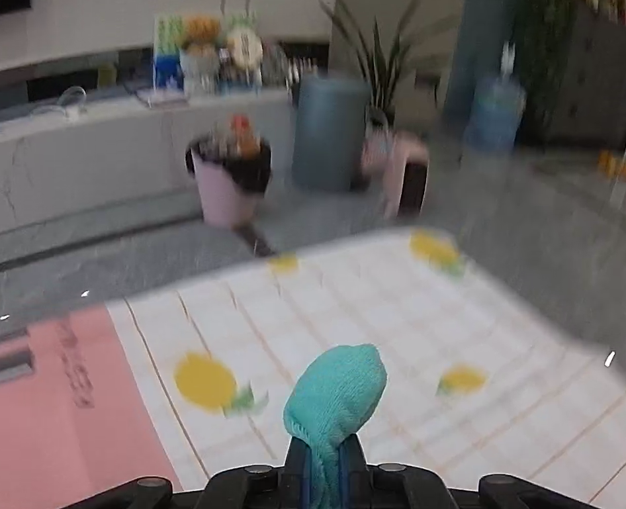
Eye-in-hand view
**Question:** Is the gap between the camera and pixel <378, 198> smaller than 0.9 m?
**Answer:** no

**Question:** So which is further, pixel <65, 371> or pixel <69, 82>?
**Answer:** pixel <69, 82>

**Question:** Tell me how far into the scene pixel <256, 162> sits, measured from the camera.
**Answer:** 1.34 m

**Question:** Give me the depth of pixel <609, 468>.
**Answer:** 0.34 m

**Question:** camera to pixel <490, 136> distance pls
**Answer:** 2.37 m

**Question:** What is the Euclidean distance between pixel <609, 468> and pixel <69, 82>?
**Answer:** 1.75 m

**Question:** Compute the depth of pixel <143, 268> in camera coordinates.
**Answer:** 1.23 m

